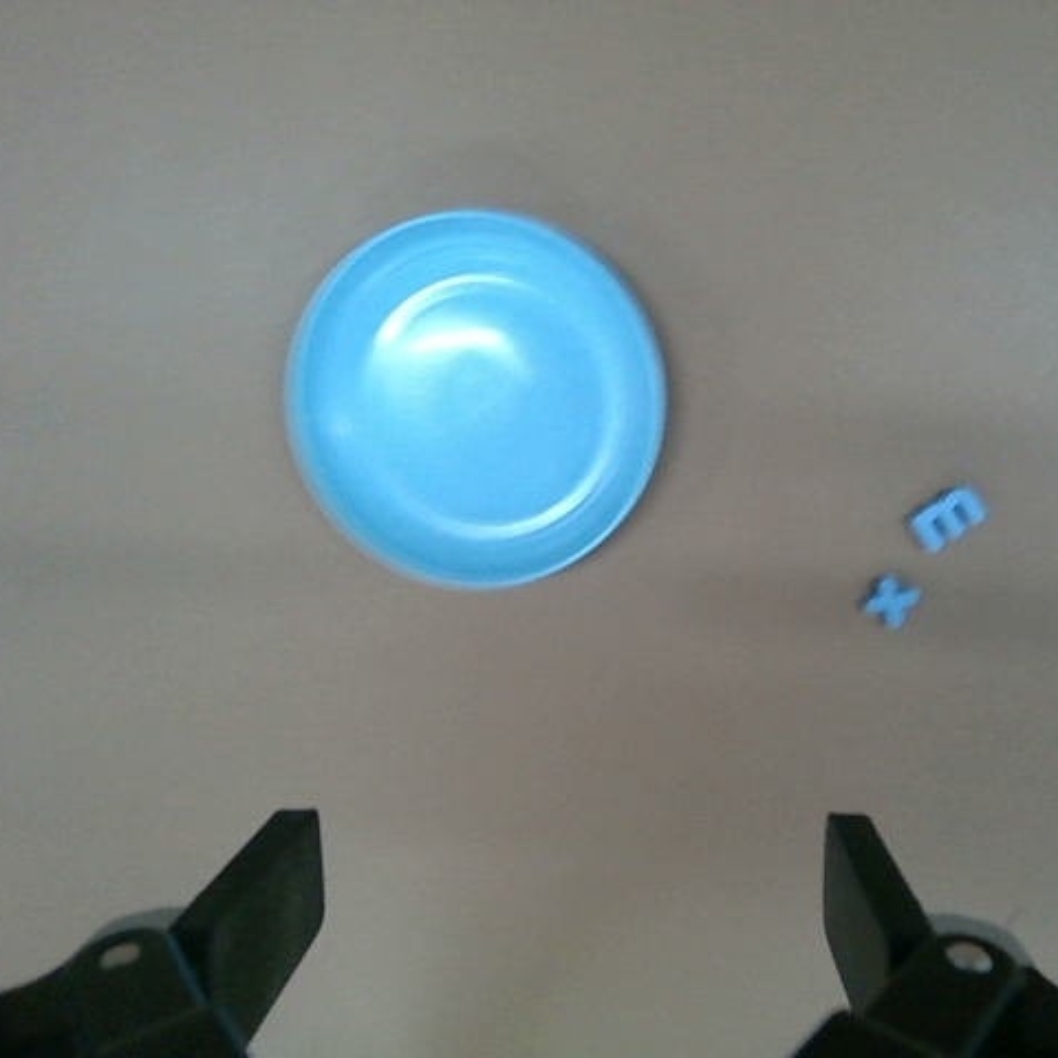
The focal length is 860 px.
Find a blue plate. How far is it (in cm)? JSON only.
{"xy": [477, 397], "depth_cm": 47.1}
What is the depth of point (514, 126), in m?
0.45
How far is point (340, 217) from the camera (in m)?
0.46
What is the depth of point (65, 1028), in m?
0.10
